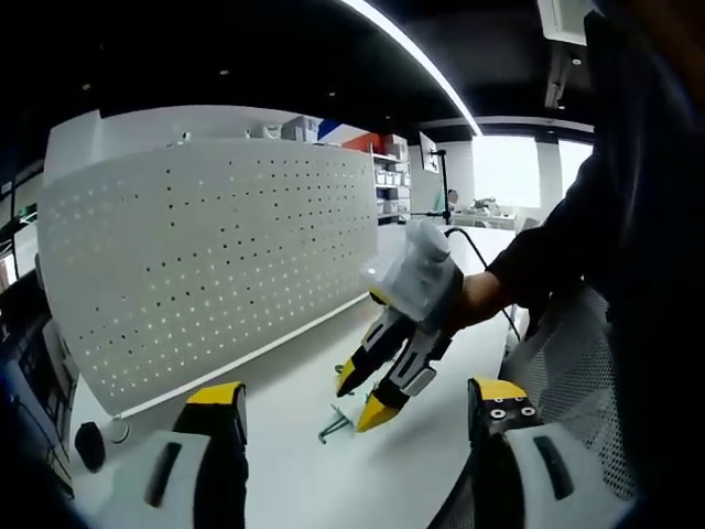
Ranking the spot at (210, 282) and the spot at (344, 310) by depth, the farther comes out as the spot at (344, 310).
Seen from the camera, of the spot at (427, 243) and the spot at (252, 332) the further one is the spot at (252, 332).
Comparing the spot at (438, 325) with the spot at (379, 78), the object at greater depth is the spot at (379, 78).
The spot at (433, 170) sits 202.6cm from the camera.
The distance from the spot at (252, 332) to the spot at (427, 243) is 33.5cm.
